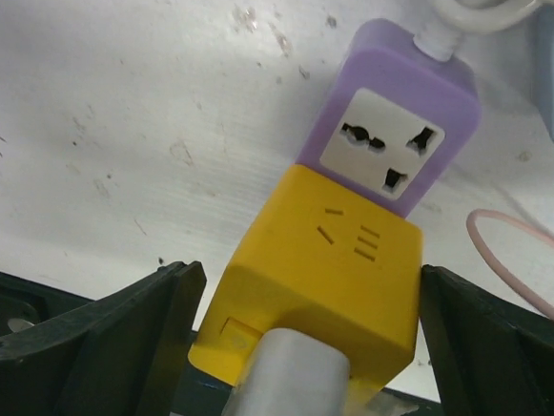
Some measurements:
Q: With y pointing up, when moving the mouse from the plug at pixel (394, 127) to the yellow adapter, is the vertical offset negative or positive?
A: negative
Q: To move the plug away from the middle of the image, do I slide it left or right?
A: right
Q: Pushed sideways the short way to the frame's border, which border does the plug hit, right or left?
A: right
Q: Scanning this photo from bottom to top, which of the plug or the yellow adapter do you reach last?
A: the plug
